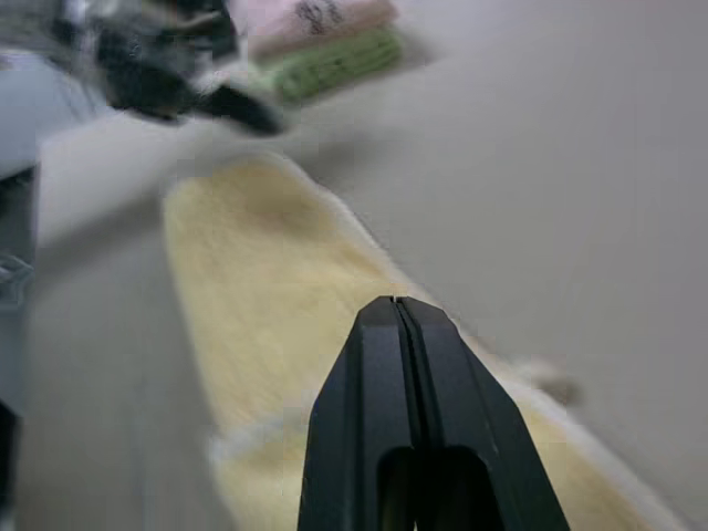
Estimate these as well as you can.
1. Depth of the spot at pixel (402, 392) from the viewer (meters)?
0.06
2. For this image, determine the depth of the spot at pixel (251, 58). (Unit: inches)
17
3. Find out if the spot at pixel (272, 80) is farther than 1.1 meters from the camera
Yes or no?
no
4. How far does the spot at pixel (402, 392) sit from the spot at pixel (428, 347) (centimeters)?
1
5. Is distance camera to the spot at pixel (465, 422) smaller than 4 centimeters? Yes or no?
no
